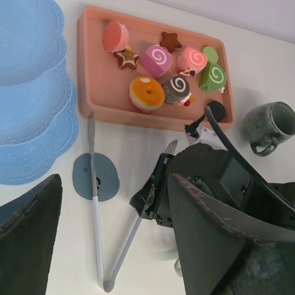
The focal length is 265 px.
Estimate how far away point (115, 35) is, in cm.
50.1
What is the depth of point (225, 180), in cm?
24.5
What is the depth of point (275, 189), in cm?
25.9
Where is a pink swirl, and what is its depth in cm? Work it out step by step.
Position in the image: (158, 60)
Edge pixels: (146, 50), (167, 71)
Size in pixels = √((167 − 146)² + (71 − 50)²) = 30 px
Physical size ≈ 5.9 cm
Depth = focal length × physical size / size in pixels = 265 × 5.9 / 30 = 52.1 cm
